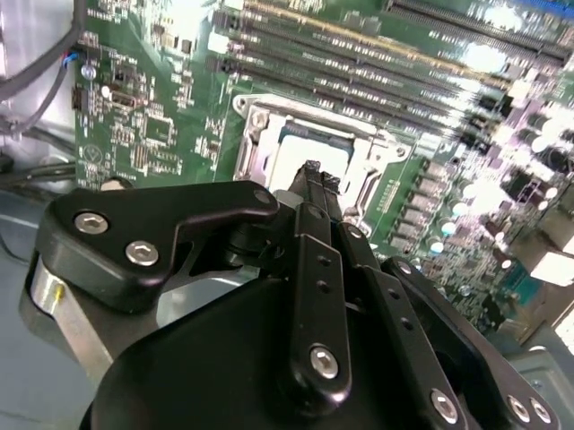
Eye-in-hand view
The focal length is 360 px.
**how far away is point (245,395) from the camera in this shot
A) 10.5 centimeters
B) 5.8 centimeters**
B)

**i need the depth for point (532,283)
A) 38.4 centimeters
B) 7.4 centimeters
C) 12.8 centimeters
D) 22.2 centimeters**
D)

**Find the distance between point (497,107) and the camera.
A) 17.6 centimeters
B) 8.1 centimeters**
A)

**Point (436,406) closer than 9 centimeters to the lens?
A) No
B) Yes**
B)

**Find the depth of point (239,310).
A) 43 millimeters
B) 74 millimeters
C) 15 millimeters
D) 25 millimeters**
B)

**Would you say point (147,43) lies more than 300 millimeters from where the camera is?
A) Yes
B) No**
B)

